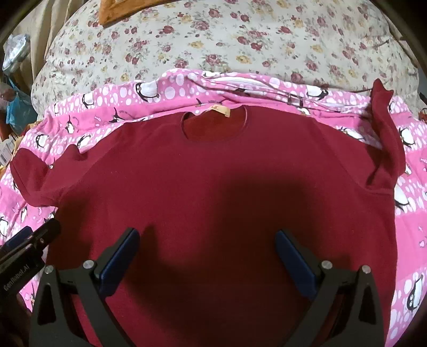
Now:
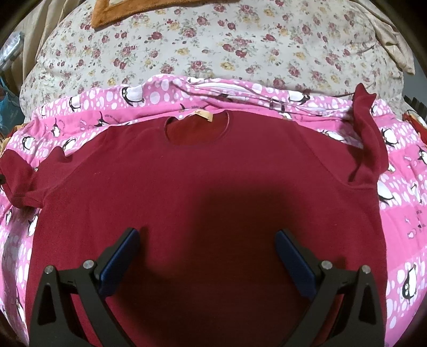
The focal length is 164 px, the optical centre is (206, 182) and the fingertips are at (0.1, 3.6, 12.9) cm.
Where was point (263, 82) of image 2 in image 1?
[280, 76]
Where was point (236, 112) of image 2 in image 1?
[253, 107]
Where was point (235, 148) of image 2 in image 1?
[254, 145]
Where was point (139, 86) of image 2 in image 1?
[153, 82]
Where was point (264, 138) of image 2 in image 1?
[283, 135]
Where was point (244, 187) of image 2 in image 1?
[263, 187]
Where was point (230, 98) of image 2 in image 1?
[247, 93]
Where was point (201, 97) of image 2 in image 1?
[217, 91]
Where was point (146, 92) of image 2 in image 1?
[161, 87]
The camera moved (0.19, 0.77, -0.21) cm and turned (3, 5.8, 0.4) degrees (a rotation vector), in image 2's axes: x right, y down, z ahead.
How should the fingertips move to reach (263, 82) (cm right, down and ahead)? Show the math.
In image 1: (280, 76)
Lens distortion: too large to triangulate
Depth by eye ≈ 24.7 cm
Right of the camera ≈ 10.4 cm
Down from the camera ≈ -18.2 cm
Offset = (right, down, depth) − fingertips = (10.4, -18.2, 24.7) − (0.1, 3.6, 12.9) = (10.3, -21.8, 11.8) cm
If I closed now, would that point be between the fingertips? no
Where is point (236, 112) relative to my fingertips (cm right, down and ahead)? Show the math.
In image 1: (253, 107)
Lens distortion: too large to triangulate
Depth by eye ≈ 24.5 cm
Right of the camera ≈ 4.8 cm
Down from the camera ≈ -11.2 cm
Offset = (right, down, depth) − fingertips = (4.8, -11.2, 24.5) − (0.1, 3.6, 12.9) = (4.7, -14.8, 11.6) cm
If I closed now, would that point be between the fingertips? no
